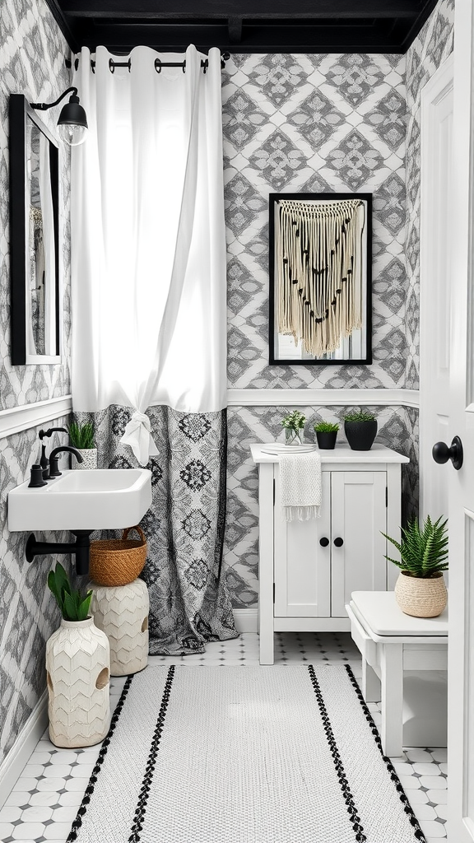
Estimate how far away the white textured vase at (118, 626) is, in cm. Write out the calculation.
Opposite edges: (118, 586), (129, 674)
Real span ≈ 35.6 cm
Span in pixels = √((129 − 118)² + (674 − 586)²) = 89 px
Focal length ≈ 740 px
Depth = focal length × real span / span in pixels = 740 × 35.6 / 89 = 296.0 cm
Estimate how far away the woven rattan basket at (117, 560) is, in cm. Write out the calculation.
Opposite edges: (125, 529), (125, 585)
Real span ≈ 22.6 cm
Span in pixels = 585 − 529 = 56 px
Depth = focal length × real span / span in pixels = 740 × 22.6 / 56 = 298.6 cm
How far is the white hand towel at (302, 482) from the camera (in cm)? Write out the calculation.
Opposite edges: (300, 454), (300, 521)
Real span ≈ 27.8 cm
Span in pixels = 521 − 454 = 67 px
Depth = focal length × real span / span in pixels = 740 × 27.8 / 67 = 307.0 cm
